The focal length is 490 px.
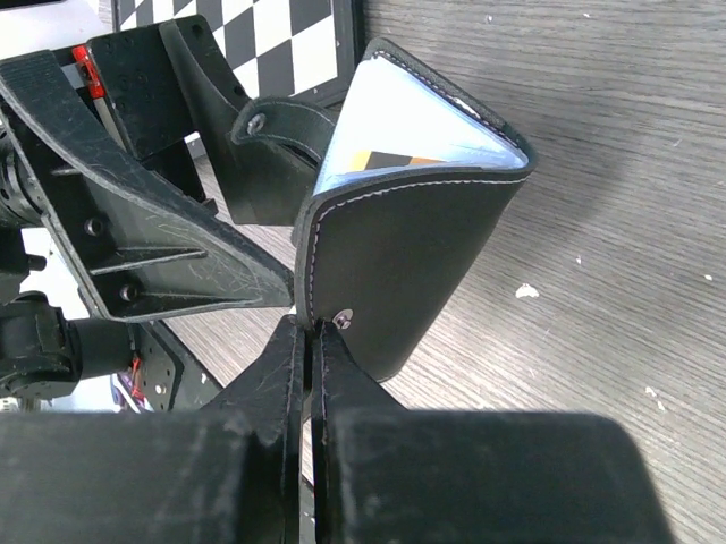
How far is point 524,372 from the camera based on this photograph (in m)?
0.237

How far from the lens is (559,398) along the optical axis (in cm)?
22.7

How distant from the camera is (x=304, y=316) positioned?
5.25 inches

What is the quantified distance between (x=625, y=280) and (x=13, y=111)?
0.235 metres

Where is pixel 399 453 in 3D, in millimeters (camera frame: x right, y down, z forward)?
(2, 12, 33)

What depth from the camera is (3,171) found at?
8.23 inches

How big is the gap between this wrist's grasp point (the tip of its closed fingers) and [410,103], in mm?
78

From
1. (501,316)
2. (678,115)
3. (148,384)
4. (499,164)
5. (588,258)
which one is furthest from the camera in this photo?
(148,384)

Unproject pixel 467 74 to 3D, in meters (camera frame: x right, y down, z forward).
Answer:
(0.051, -0.098, 0.248)

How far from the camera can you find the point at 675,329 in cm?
19.7

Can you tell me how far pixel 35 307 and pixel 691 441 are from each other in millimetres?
479

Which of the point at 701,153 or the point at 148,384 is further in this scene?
the point at 148,384

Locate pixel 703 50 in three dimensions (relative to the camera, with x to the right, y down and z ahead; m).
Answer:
(0.123, -0.080, 0.188)

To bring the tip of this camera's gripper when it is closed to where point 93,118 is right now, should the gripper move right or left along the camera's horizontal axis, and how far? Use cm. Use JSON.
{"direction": "left", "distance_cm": 7.7}

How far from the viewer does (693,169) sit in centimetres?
19.1

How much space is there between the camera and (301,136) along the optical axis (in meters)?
0.202

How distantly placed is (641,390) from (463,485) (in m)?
0.206

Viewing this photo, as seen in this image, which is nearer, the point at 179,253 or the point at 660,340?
the point at 179,253

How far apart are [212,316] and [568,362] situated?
0.945ft

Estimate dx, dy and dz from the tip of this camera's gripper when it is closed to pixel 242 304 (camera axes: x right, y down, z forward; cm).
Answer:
(-2.8, -0.6, 2.8)

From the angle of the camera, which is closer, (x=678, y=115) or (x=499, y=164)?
(x=499, y=164)

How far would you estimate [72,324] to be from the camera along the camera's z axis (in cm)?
46.0

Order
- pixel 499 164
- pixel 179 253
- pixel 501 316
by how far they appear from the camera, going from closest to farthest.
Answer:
pixel 499 164
pixel 179 253
pixel 501 316

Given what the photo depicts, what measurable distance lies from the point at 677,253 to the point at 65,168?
0.750 feet

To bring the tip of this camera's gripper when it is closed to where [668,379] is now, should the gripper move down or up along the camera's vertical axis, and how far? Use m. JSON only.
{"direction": "down", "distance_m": 0.024}

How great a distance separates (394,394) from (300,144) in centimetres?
15.6

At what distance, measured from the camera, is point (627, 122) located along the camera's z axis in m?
0.204
